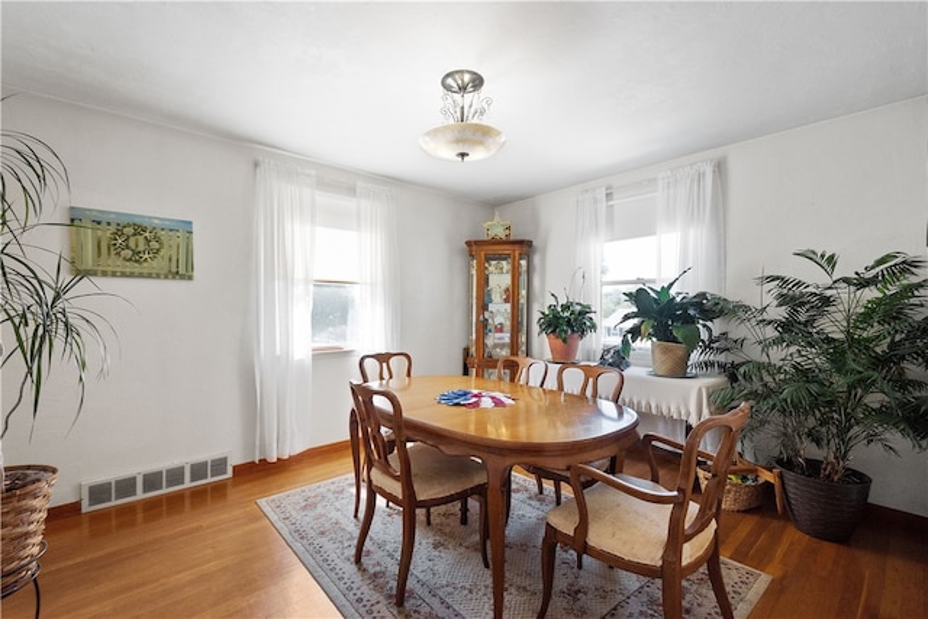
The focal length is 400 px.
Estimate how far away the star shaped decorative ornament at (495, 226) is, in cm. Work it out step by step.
Endpoints: (483, 226), (511, 226)
Physical span ≈ 30.4 cm
Apparent span = 511 - 483 = 28 px
Distance = focal length · physical span / apparent span = 400 · 30.4 / 28 = 434.3 cm
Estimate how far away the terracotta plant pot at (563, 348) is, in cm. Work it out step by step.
Endpoints: (546, 339), (581, 339)
Physical span ≈ 31.0 cm
Apparent span = 581 - 546 = 35 px
Distance = focal length · physical span / apparent span = 400 · 31.0 / 35 = 354.3 cm
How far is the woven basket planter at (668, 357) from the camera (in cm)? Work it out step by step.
Endpoints: (651, 356), (689, 356)
Physical span ≈ 28.2 cm
Apparent span = 689 - 651 = 38 px
Distance = focal length · physical span / apparent span = 400 · 28.2 / 38 = 296.8 cm
